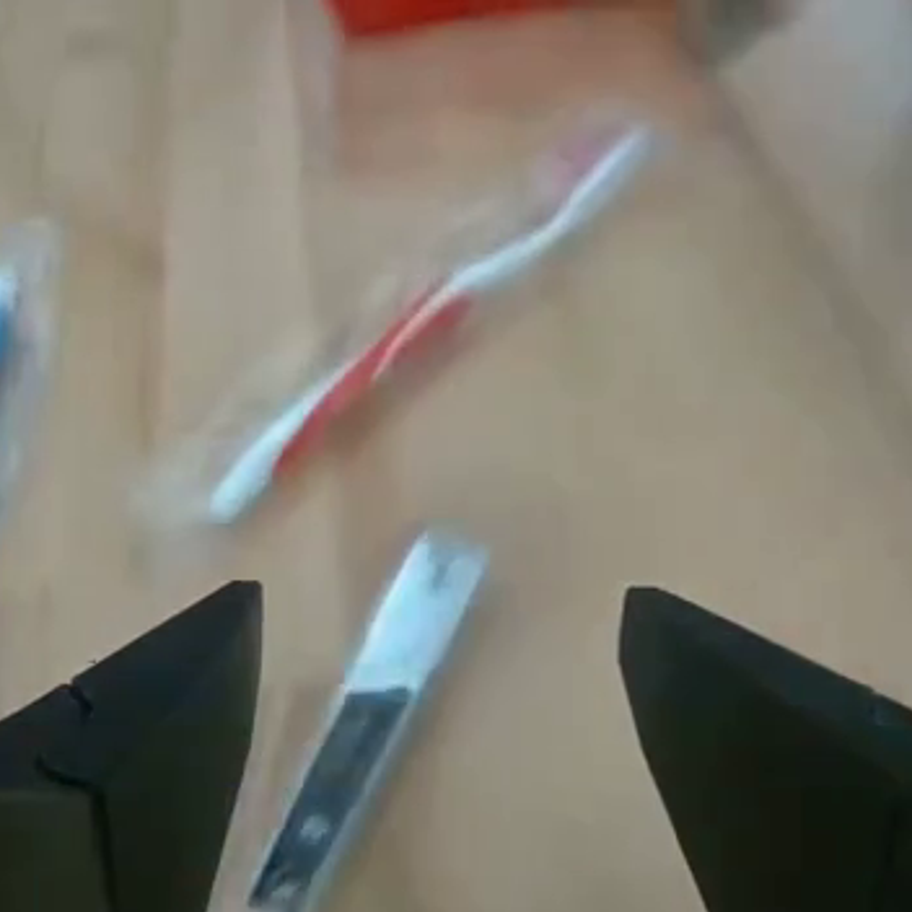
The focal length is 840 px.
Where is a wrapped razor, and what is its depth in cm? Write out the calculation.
Location: (364, 713)
Edge pixels: (330, 718), (400, 751)
Size in the image = sqrt((400 - 330)^2 + (751 - 718)^2) = 77 px
Real size ≈ 1.5 cm
Distance = focal length * real size / size in the image = 840 * 1.5 / 77 = 16.4 cm
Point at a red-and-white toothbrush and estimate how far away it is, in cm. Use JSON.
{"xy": [426, 312], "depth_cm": 22.0}
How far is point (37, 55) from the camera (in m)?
0.338
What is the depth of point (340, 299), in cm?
23.8
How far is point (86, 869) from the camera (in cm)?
5.8
